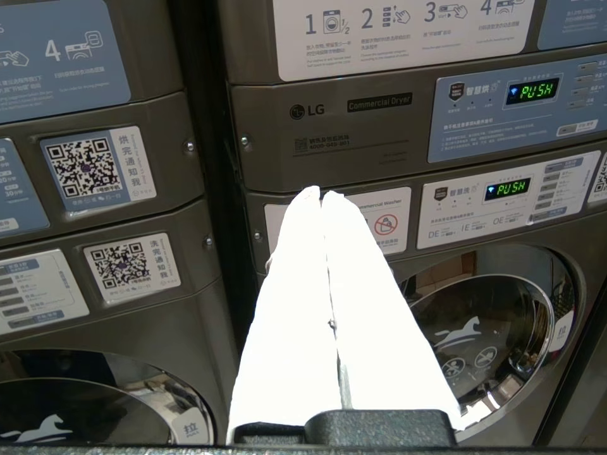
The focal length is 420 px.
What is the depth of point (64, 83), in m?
0.393
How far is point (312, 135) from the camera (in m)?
0.475
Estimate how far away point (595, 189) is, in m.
0.631
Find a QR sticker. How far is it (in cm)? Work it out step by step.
Pixel: (81, 158)
Opposite edges: (55, 173), (114, 162)
Apparent size = sqrt((114 - 55)^2 + (173 - 162)^2) = 60 px
Physical size: about 6.1 cm
Distance from the camera = focal length * physical size / apparent size = 420 * 6.1 / 60 = 42.7 cm
